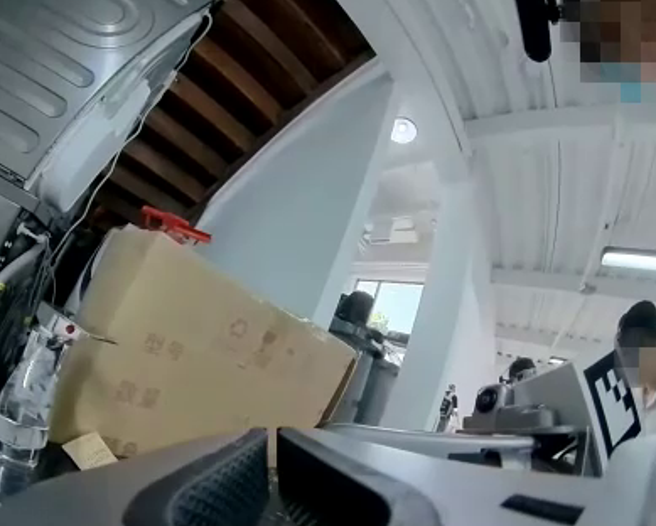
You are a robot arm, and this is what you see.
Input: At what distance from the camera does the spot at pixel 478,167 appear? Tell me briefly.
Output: 1.82 metres or so.
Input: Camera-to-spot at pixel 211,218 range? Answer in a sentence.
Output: The spot at pixel 211,218 sits about 1.94 metres away.
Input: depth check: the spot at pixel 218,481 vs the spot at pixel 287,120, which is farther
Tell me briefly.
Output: the spot at pixel 287,120
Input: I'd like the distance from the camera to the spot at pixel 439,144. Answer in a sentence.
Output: I'd estimate 1.63 metres.
